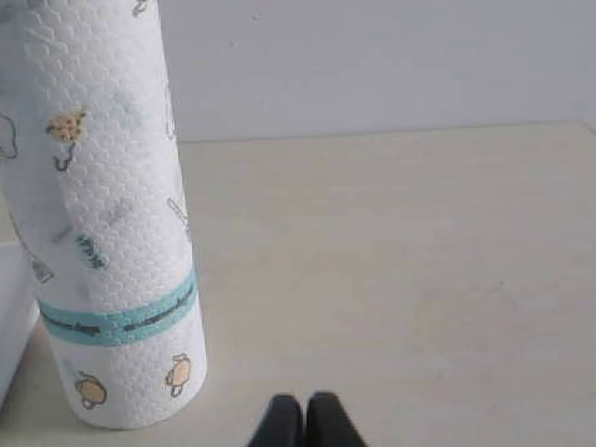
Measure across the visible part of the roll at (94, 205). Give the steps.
Actual span: about 7.7 cm
Opposite edges: (12, 218), (183, 193)
Span in the image = sqrt((183 - 12)^2 + (218 - 193)^2) = 173 px
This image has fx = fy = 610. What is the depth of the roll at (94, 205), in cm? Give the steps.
Distance = focal length * actual span / span in the image = 610 * 7.7 / 173 = 27.2 cm
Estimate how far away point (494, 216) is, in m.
0.526
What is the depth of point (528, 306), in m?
0.424
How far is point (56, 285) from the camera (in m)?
0.291
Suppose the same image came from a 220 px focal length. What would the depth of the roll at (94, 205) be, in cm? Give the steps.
Distance = focal length * actual span / span in the image = 220 * 7.7 / 173 = 9.8 cm
